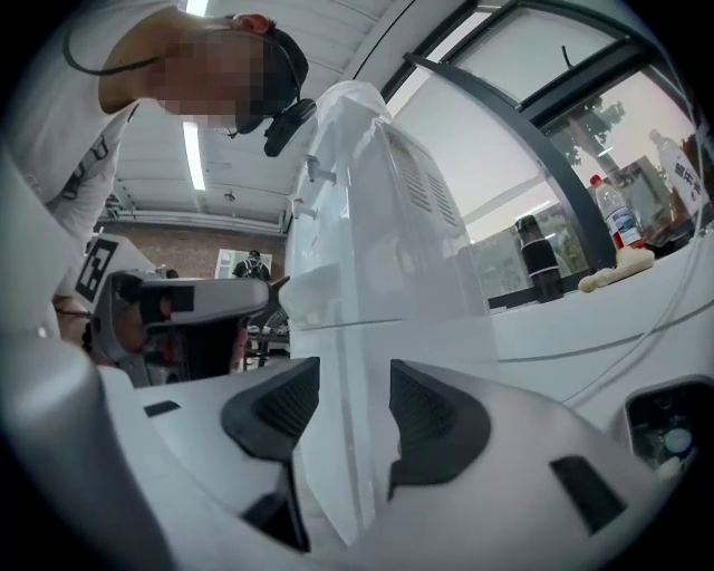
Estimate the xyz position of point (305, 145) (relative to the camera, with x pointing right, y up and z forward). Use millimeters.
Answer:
(-740, 1905, 1922)

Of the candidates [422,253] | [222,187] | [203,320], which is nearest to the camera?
[203,320]

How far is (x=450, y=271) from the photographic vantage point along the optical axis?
0.220 meters

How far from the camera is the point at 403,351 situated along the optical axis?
13.6 cm

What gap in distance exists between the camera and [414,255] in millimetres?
180

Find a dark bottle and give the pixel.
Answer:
(534, 261)

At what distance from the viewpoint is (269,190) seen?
257.2cm

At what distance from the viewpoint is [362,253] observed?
0.459 ft

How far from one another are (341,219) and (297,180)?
2.968m

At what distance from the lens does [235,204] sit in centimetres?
268.6

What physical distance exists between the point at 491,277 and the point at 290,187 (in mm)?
3128

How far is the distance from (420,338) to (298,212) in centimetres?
33.5

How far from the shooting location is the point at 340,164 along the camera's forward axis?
17.4 centimetres

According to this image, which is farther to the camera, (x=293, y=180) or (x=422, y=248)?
(x=293, y=180)

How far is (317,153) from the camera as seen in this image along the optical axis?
0.295 meters

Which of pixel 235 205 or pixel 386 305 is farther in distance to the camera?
pixel 235 205

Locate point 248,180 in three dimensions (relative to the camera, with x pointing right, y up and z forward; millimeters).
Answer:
(-1829, 1694, 2265)

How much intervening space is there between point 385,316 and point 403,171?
8.89 inches
